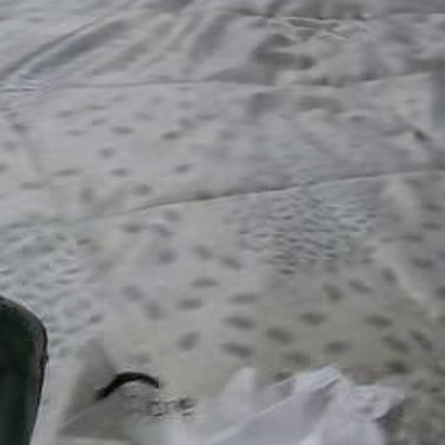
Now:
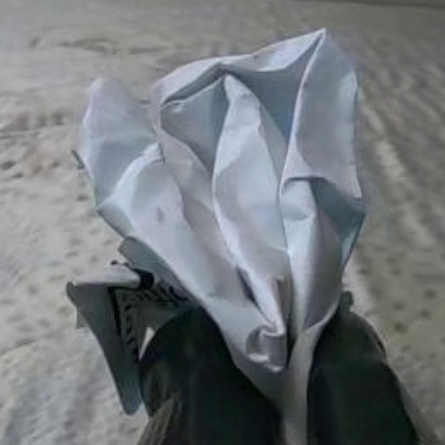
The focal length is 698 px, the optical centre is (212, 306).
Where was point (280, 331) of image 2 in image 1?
moved
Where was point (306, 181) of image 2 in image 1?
moved
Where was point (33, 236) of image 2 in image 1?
[367, 181]
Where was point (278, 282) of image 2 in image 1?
moved
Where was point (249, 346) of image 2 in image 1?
moved
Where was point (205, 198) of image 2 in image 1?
moved
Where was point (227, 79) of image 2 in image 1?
moved
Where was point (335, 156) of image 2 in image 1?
moved
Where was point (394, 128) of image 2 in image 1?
out of view
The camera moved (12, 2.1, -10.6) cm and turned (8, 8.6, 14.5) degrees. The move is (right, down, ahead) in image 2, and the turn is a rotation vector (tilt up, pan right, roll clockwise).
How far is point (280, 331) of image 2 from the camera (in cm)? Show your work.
In image 1: it moved, so can't triangulate
Estimated depth ~ 7.4 cm
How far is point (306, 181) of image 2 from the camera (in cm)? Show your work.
In image 1: it moved, so can't triangulate
Estimated depth ~ 8.8 cm
